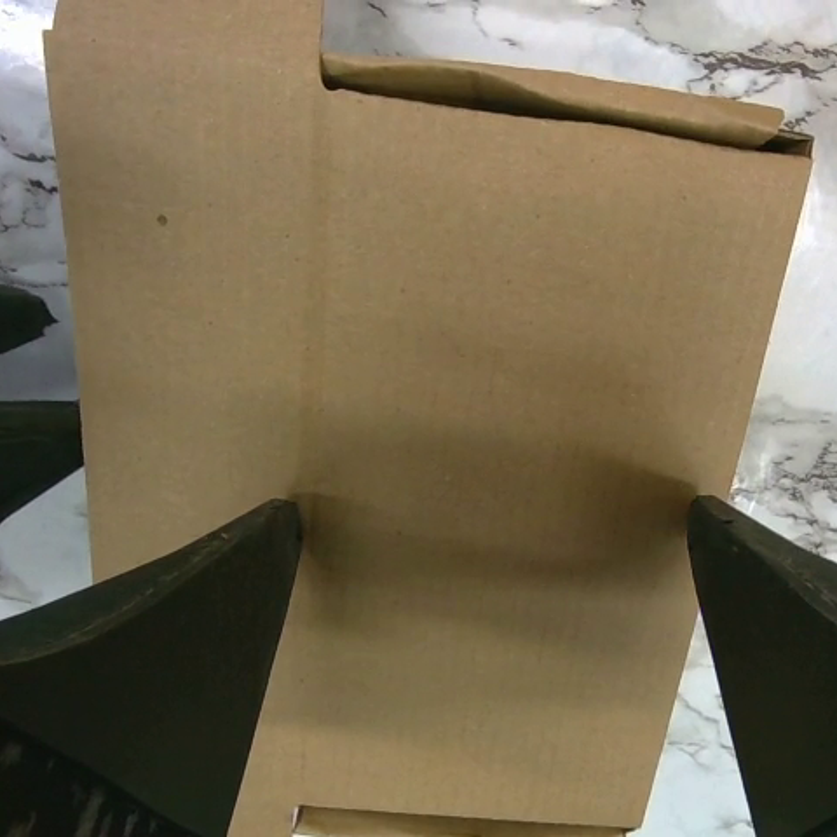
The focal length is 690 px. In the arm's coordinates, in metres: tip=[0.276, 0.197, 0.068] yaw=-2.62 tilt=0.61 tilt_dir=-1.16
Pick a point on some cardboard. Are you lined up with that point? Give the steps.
Cardboard: pixel (445, 304)
Going straight down, the gripper lands at: (489, 510)
Gap right in the picture ≈ -0.009 m
Gap up in the picture ≈ 0.045 m
Picture right, in the arm's axes = (cos(yaw), sin(yaw)) = (cos(-2.62), sin(-2.62)) = (-0.867, -0.498)
Picture up, in the arm's axes = (-sin(yaw), cos(yaw)) = (0.498, -0.867)
Move = gap right × picture right + gap up × picture up = -0.009 × (-0.867, -0.498) + 0.045 × (0.498, -0.867) = (0.030, -0.035) m
Goal = tip + move = (0.276, 0.197) + (0.030, -0.035) = (0.306, 0.162) m
Distance to move = √(0.030² + (-0.035)²) = 0.046 m
Lined up (within 0.02 m)? 0.046 ≥ 0.02, so no
